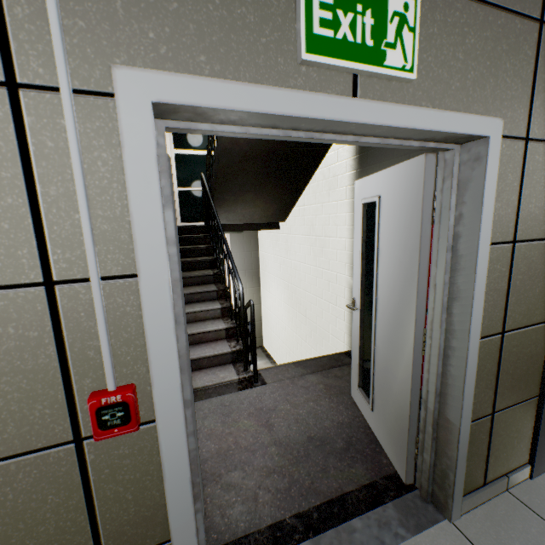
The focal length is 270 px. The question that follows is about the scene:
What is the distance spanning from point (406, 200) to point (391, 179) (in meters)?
0.24

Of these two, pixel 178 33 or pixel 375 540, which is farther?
pixel 375 540

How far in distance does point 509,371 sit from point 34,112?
7.86 ft

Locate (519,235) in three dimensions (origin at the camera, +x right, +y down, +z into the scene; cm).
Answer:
(130, -19, 143)

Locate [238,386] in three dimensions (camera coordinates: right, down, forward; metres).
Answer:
(-0.37, 1.21, 2.89)

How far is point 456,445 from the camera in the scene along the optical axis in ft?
4.92

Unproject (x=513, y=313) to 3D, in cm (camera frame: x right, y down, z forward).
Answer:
(134, 23, 151)

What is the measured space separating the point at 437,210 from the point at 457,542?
1.81 metres

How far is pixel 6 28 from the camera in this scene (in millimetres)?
651

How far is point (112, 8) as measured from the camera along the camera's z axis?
2.34ft

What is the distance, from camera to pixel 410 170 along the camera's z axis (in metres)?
1.57

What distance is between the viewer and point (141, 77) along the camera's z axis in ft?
2.42

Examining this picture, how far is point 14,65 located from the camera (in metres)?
0.67

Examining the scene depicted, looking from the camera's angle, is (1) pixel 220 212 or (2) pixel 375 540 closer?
(2) pixel 375 540

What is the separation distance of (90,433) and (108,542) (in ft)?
1.41

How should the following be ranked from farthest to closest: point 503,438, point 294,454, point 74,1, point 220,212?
1. point 220,212
2. point 294,454
3. point 503,438
4. point 74,1

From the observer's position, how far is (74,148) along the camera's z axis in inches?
28.2

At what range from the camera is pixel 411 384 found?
5.52ft

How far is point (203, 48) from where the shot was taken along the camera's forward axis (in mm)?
798

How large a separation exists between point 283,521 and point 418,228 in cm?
189

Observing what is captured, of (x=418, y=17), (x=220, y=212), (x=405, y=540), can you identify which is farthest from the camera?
(x=220, y=212)

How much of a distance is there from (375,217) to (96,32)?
188 centimetres
